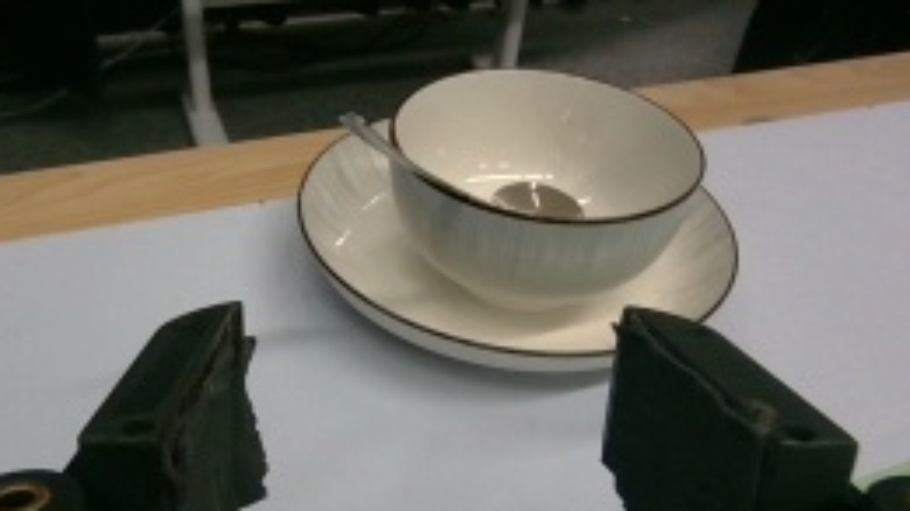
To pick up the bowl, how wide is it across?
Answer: ~4.2 inches
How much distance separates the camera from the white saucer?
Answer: ~12.4 inches
